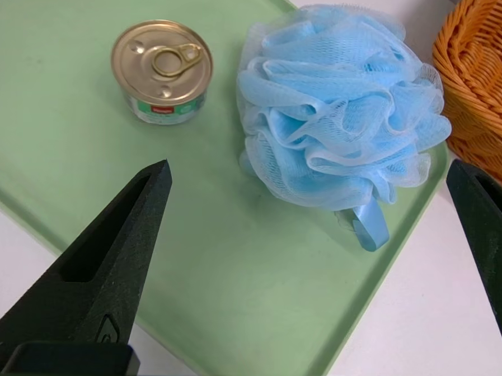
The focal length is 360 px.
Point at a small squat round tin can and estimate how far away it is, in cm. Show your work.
Pixel: (163, 66)
Edges: (142, 22), (188, 119)
Size in pixels = √((188 - 142)² + (119 - 22)²) = 107 px
Real size ≈ 7.0 cm
Depth = focal length · real size / size in pixels = 360 · 7.0 / 107 = 23.6 cm
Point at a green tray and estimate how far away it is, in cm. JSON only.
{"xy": [264, 279], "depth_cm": 25.2}
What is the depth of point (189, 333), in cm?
23.0
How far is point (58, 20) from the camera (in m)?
0.27
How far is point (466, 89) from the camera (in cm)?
23.9
